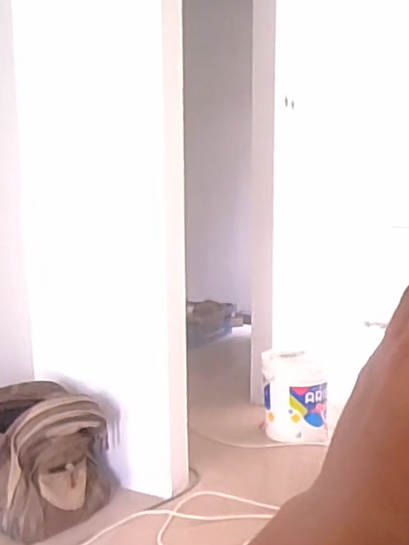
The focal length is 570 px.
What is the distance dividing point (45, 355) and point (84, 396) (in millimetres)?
380

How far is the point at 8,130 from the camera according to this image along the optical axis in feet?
6.612

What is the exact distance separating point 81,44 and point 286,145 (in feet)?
3.535

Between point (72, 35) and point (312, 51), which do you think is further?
point (312, 51)

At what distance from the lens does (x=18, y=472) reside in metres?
1.608

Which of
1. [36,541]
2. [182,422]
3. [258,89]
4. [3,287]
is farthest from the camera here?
[258,89]

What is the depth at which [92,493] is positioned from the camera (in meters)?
1.742

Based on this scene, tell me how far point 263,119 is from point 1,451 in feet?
5.758

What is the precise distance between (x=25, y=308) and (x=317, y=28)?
1.826 m

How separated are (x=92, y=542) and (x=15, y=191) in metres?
1.217

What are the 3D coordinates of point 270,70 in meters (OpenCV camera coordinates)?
(0.294, -0.897, 2.608)

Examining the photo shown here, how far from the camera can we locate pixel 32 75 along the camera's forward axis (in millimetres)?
1942

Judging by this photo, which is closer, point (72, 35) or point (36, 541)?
point (36, 541)

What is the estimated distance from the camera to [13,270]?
2.139 meters

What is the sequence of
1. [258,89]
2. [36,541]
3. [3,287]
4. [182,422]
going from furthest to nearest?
[258,89] → [3,287] → [182,422] → [36,541]

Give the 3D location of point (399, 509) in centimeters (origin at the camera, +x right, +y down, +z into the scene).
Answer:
(7.0, 8.5, 19.8)

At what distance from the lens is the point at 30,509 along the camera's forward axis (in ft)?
5.201

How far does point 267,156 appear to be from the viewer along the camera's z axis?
104.43 inches

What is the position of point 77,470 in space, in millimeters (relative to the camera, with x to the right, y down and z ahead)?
(-380, 594, 1693)

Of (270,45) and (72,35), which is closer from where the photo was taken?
(72,35)

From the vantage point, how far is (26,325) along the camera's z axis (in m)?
2.094

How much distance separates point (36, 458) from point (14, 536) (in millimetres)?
231

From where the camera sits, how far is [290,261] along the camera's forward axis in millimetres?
2781
